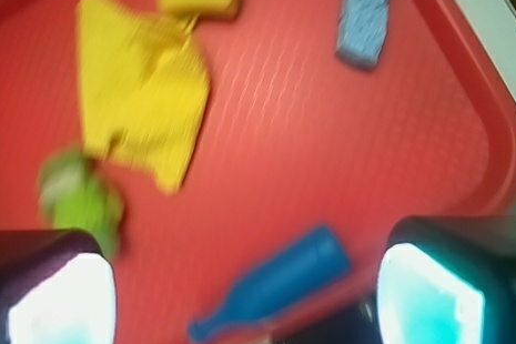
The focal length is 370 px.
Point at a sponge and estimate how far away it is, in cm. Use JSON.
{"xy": [365, 8], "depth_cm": 21.9}
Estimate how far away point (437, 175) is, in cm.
22.2
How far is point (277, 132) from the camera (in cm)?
23.5
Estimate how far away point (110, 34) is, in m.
0.249
